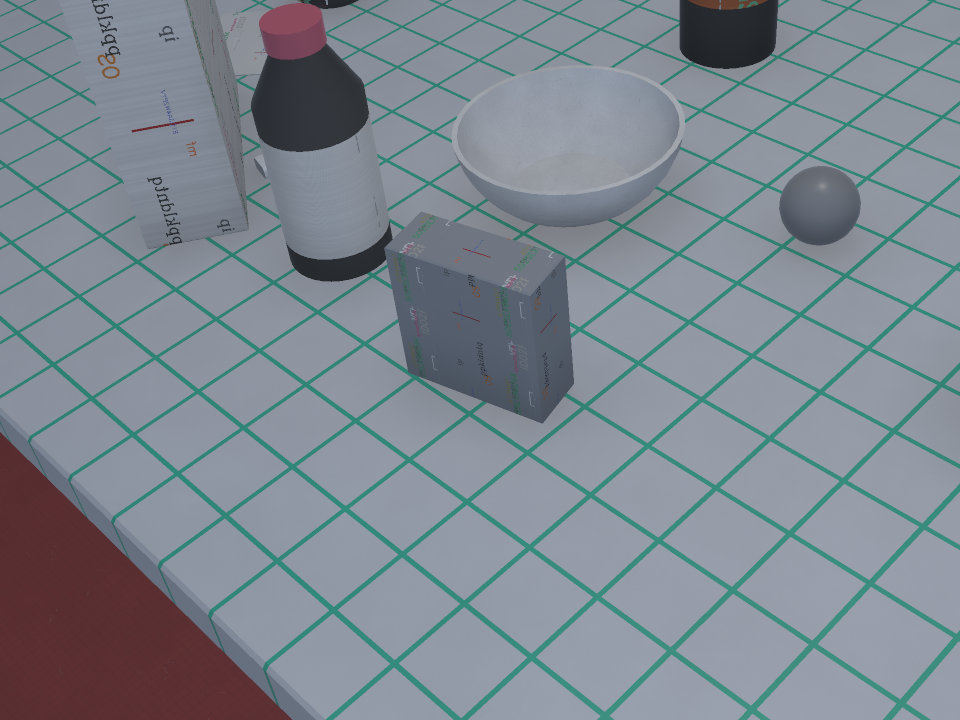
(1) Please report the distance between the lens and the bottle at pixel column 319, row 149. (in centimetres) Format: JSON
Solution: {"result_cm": 61}
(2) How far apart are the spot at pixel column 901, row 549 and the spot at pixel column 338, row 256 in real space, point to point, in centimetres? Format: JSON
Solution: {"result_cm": 31}
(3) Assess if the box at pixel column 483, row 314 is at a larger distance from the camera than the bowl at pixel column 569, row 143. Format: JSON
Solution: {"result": false}
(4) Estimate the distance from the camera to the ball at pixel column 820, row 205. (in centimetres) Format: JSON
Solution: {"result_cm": 62}
